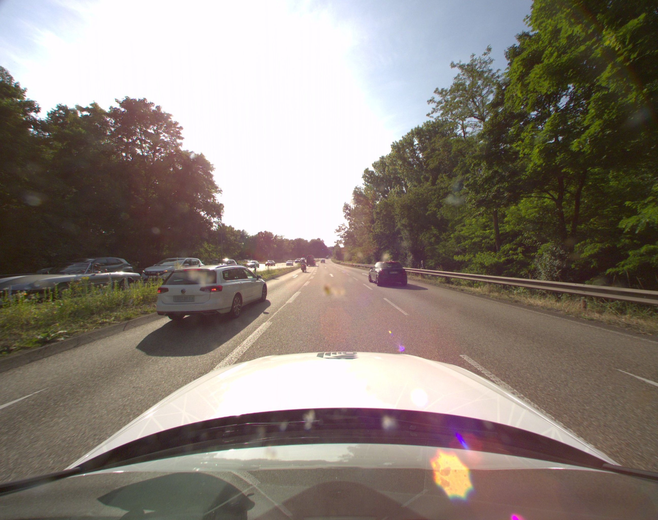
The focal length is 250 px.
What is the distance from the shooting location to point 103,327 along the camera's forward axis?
5.48m

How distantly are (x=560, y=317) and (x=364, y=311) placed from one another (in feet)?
16.0

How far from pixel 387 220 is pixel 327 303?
1065 inches

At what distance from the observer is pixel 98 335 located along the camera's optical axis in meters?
5.19

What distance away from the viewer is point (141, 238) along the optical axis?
103ft

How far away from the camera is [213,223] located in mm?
43705

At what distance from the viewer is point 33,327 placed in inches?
191

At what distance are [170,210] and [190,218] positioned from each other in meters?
2.13

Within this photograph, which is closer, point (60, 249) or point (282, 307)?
point (282, 307)

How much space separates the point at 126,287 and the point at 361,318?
25.0 ft

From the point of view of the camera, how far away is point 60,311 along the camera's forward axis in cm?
570

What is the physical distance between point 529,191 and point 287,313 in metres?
12.0

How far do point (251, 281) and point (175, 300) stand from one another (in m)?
3.04

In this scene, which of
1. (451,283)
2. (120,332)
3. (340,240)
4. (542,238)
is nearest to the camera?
(120,332)

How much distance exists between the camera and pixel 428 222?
2256cm

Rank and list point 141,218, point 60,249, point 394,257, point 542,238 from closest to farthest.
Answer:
1. point 542,238
2. point 60,249
3. point 141,218
4. point 394,257

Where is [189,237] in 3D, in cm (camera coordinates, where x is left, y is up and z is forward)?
(1977, 288, 3381)

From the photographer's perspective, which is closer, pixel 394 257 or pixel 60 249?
pixel 60 249

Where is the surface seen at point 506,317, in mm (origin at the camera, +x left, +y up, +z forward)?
(-4374, -1480, 6242)

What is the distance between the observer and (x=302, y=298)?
395 inches

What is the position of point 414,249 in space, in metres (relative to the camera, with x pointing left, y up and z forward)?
(-8.38, 0.91, 25.45)

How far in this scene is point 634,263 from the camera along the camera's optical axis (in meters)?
12.3

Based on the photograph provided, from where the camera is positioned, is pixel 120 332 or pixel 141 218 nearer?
pixel 120 332
